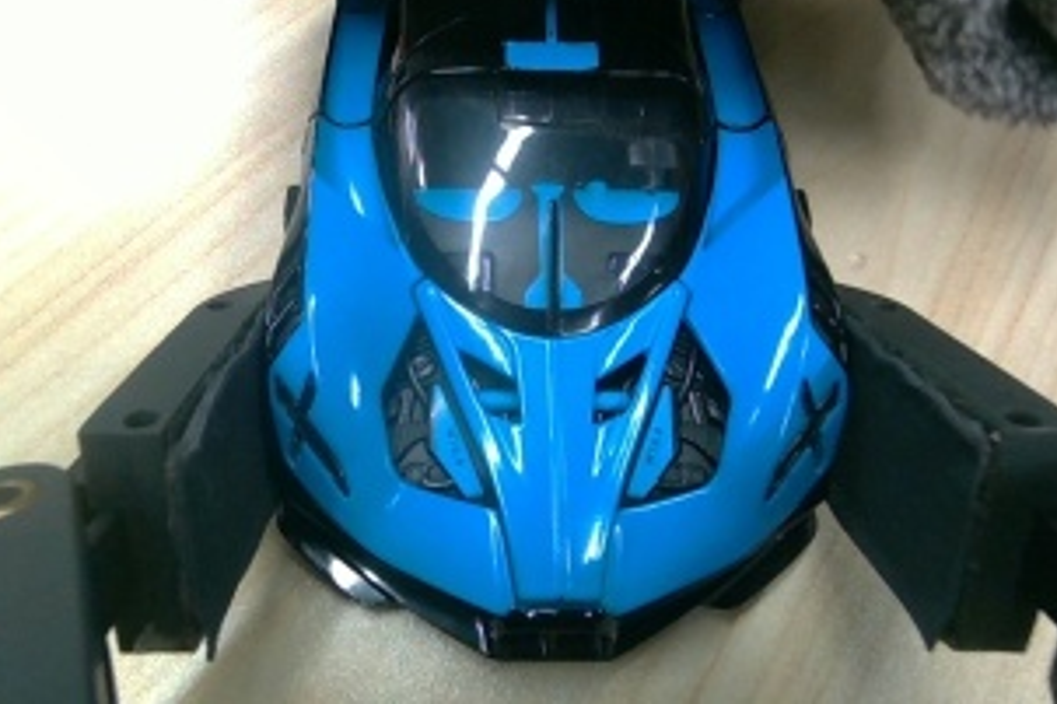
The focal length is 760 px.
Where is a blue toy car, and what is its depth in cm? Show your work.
Position in the image: (554, 341)
Endpoints: (267, 315), (838, 315)
Apparent size = 838 − 267 = 571 px
Physical size ≈ 6.1 cm
Distance = focal length × physical size ÷ apparent size = 760 × 6.1 ÷ 571 = 8.1 cm
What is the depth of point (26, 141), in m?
0.13
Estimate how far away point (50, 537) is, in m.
0.06
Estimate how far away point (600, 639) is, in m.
0.07
